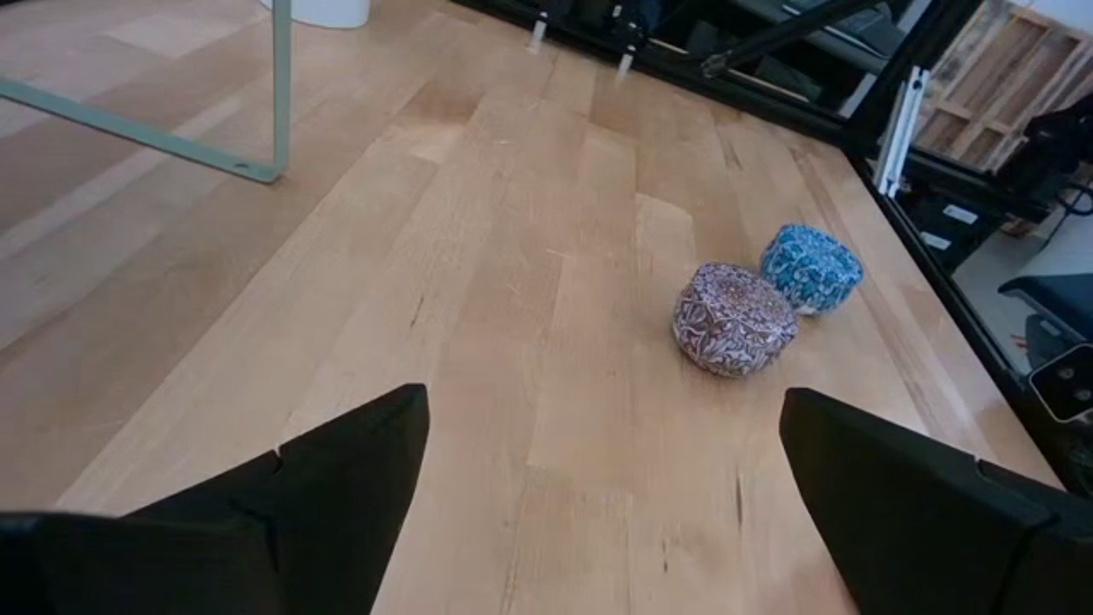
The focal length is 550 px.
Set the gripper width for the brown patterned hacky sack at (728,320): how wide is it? 0.06 meters
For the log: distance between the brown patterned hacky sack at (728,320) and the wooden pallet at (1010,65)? 4.77 meters
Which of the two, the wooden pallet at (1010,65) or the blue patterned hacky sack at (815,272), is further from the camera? the wooden pallet
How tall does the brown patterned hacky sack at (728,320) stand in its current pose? 0.04 meters
